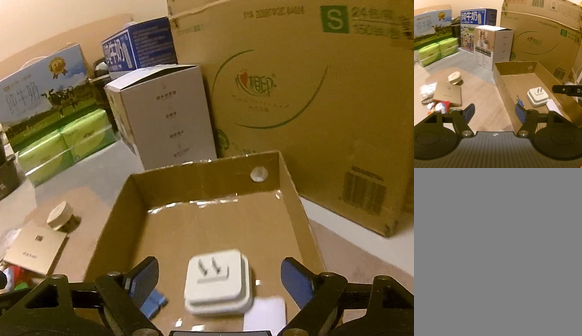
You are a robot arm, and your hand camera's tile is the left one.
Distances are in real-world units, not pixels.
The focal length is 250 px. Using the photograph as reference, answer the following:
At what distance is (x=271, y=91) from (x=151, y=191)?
21.3cm

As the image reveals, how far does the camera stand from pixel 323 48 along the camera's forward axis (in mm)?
215

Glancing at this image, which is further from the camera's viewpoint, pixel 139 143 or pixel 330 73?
pixel 139 143

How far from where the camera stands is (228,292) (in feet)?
0.66

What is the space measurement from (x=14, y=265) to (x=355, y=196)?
472 mm

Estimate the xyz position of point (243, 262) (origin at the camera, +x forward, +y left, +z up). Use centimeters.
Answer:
(23.0, -3.4, -8.9)

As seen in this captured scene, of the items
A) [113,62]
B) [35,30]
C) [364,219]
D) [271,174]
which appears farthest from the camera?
[35,30]

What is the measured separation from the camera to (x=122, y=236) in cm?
29.0

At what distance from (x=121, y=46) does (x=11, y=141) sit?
1.252 feet

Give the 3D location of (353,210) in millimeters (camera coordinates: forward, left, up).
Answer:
(270, -178, -47)

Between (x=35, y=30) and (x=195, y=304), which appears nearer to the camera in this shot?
(x=195, y=304)

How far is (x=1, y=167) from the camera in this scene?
21.13 inches

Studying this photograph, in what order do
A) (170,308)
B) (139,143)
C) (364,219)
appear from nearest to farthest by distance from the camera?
1. (170,308)
2. (364,219)
3. (139,143)

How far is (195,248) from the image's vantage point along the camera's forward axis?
0.30 meters

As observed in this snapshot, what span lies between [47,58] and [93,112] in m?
0.20

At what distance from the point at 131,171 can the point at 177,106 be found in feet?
0.61

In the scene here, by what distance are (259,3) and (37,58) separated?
166.8 centimetres

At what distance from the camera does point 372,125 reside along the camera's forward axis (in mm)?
210

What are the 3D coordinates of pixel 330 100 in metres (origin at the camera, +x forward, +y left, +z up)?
(0.238, -0.126, 0.073)

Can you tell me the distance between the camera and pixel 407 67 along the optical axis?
15.6cm

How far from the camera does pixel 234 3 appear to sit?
0.27m

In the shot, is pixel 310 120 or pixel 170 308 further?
pixel 310 120

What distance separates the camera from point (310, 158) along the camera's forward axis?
11.61 inches
